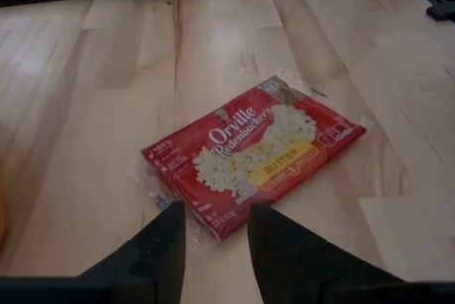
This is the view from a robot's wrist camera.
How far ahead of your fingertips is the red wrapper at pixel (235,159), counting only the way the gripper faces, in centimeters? about 15.0 cm
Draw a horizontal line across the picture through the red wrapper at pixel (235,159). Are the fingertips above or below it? below
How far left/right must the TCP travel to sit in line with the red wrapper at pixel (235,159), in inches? right: 0.9 in
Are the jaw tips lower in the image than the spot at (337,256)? no
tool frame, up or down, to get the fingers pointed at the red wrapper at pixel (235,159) down
